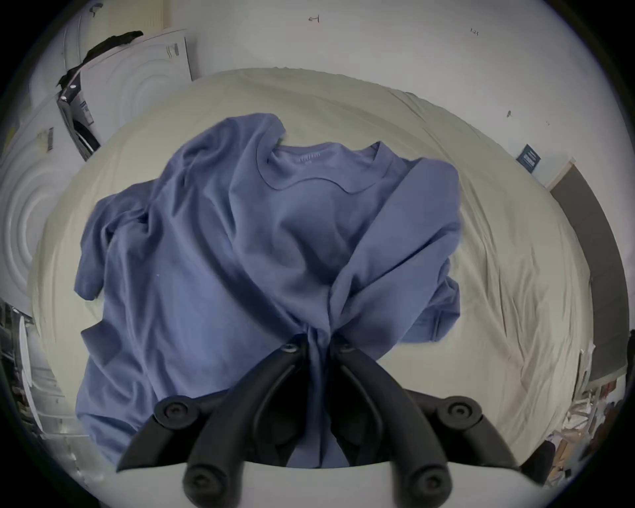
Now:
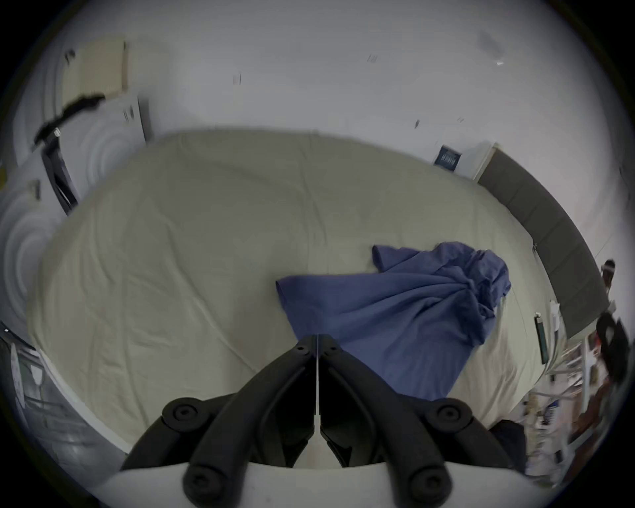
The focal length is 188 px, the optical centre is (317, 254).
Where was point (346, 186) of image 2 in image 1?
[476, 167]
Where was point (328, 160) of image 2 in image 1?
[442, 129]
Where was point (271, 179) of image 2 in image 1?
[398, 132]
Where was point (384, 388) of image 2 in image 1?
on the gripper
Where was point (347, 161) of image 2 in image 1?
[459, 135]
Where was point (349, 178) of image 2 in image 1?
[472, 157]
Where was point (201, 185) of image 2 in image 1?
[298, 116]
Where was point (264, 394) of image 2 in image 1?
on the gripper
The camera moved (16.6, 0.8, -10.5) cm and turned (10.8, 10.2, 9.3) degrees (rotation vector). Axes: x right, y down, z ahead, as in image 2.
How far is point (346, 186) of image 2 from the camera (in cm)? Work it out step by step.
Match in image 1: (476, 167)
Lens distortion: too large to triangulate
Depth ≈ 45.2 cm
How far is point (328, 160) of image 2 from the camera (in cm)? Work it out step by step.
Match in image 1: (442, 129)
Lens distortion: too large to triangulate
Depth ≈ 54.9 cm
